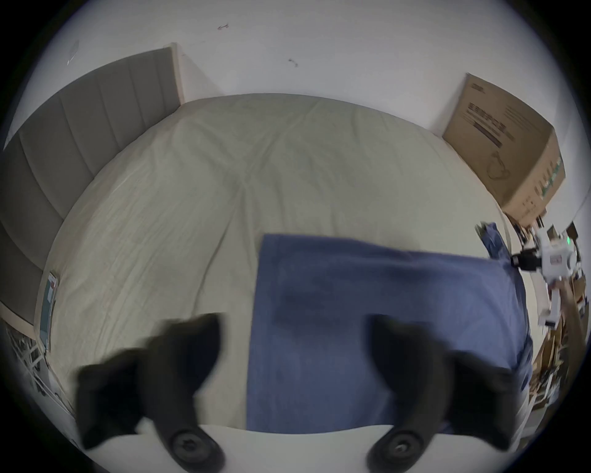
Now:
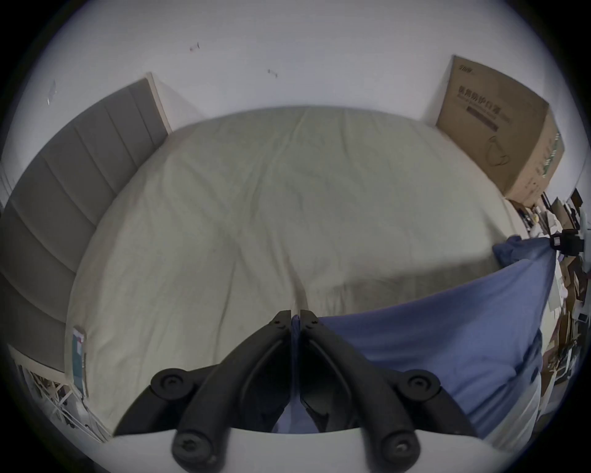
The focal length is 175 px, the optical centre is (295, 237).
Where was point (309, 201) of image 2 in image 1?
[319, 164]
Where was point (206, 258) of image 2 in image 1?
[207, 199]
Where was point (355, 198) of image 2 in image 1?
[363, 170]
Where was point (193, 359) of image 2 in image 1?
[169, 304]
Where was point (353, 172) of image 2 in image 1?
[362, 151]
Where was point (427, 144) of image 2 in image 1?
[432, 148]
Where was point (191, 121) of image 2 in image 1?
[205, 96]
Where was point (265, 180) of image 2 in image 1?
[277, 144]
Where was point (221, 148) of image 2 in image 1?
[235, 116]
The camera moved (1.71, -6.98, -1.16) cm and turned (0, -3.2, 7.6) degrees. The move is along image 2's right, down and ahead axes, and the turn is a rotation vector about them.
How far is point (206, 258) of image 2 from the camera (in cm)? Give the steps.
Same point in image 1: (207, 199)
Lens distortion: too large to triangulate
Estimated depth ≈ 24.2 cm
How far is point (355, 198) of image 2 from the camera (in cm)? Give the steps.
Same point in image 1: (363, 170)
Lens distortion: too large to triangulate
Estimated depth ≈ 29.8 cm
